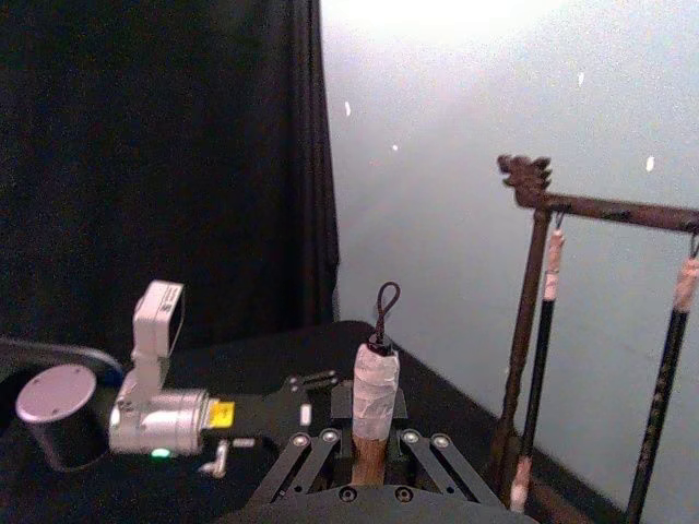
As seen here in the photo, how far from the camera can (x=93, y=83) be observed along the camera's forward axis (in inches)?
29.96

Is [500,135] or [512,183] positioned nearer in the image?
[512,183]

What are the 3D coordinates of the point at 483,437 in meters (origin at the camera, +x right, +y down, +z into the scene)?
(0.181, 0.233, 0.569)

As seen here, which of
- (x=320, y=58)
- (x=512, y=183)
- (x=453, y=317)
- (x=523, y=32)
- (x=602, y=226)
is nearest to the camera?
(x=512, y=183)

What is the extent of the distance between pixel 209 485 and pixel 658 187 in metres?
0.554

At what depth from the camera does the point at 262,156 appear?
93.7 cm

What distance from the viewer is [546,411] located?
0.534 m

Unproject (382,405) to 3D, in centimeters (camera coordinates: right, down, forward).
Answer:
(1.1, 4.3, 12.8)

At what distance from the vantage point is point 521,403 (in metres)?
0.568

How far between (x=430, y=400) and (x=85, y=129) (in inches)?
29.80

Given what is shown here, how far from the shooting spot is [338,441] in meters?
0.131

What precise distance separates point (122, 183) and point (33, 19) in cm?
29.0

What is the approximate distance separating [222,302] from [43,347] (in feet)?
1.816

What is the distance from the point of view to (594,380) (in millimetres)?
469

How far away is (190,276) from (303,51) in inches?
21.19

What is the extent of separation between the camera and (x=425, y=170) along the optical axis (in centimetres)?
68.7

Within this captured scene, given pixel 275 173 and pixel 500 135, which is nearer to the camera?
pixel 500 135

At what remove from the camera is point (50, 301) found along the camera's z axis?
793 mm

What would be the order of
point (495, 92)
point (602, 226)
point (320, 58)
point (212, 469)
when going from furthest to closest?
point (320, 58) > point (495, 92) > point (602, 226) > point (212, 469)

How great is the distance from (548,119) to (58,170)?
31.18 inches

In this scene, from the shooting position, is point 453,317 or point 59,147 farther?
point 59,147

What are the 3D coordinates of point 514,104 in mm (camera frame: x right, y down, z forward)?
(202, -190, 513)

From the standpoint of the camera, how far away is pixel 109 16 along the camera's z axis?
754 mm
